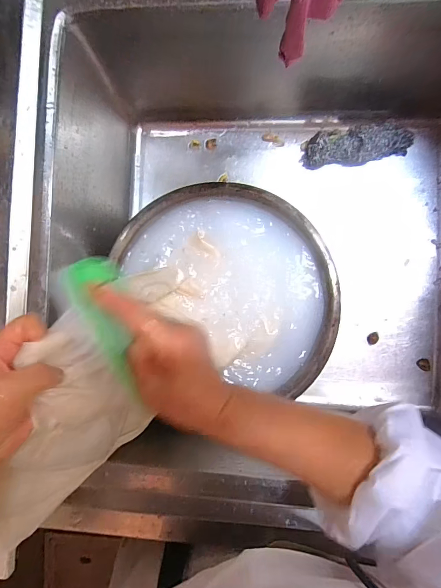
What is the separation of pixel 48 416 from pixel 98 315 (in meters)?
0.112

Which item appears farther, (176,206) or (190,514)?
(176,206)

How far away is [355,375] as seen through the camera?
60.3 centimetres

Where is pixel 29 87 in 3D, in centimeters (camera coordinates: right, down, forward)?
(-21.5, -23.2, 39.7)

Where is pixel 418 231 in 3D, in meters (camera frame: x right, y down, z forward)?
(0.338, -0.107, 0.601)

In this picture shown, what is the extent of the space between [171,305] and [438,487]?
0.391 metres

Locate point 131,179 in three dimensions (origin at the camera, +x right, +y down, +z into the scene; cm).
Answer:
(-15.9, -20.5, 63.0)

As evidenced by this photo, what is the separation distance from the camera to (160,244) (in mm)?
537

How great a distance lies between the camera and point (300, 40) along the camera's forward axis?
0.265 metres

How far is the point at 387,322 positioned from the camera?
0.596 metres

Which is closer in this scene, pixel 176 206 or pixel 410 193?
pixel 176 206

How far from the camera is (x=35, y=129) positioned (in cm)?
39.7

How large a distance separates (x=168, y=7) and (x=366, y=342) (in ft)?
1.790

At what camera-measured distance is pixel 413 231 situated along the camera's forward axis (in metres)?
0.602

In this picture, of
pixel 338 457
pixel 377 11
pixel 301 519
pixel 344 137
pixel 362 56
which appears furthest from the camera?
pixel 344 137

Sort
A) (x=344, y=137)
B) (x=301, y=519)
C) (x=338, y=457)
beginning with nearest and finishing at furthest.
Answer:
(x=338, y=457), (x=301, y=519), (x=344, y=137)

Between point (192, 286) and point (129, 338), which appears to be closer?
point (129, 338)

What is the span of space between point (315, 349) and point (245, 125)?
407 millimetres

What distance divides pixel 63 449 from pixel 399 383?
0.521 m

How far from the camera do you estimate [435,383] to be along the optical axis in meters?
0.583

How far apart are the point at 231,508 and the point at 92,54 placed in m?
0.576

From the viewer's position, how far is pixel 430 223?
599 millimetres

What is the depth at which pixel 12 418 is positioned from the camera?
10.25 inches
